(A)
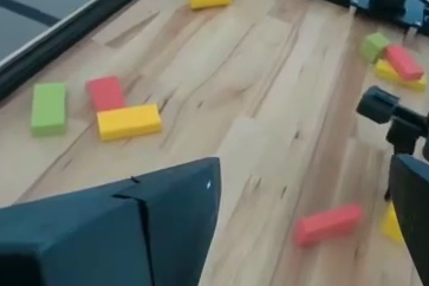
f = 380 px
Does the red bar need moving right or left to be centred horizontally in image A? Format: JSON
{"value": "right"}
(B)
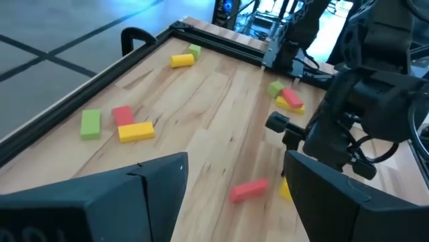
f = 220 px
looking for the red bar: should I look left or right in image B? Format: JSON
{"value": "left"}
